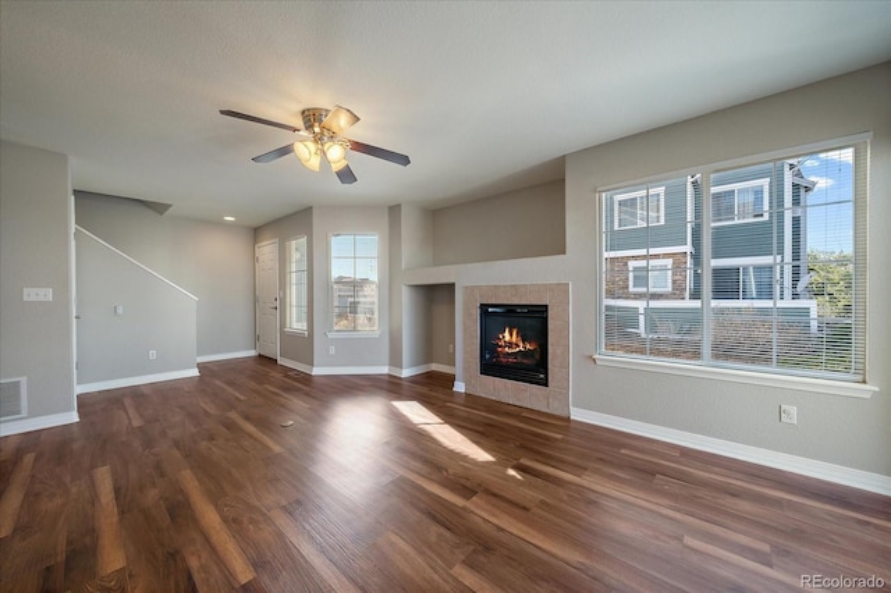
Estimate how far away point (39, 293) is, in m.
3.168
